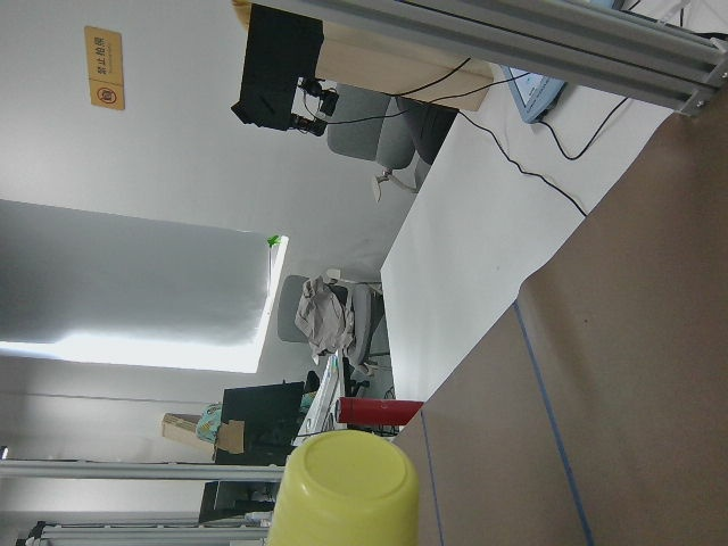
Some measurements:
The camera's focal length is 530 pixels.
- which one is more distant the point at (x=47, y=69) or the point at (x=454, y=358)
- The point at (x=47, y=69)
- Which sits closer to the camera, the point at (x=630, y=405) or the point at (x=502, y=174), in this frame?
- The point at (x=630, y=405)
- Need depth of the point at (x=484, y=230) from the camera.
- Approximately 115.6cm
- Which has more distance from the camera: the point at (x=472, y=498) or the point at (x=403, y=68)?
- The point at (x=403, y=68)
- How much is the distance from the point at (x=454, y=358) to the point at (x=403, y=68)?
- Approximately 66.2cm
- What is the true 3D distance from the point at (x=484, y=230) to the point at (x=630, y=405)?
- Approximately 63.0cm
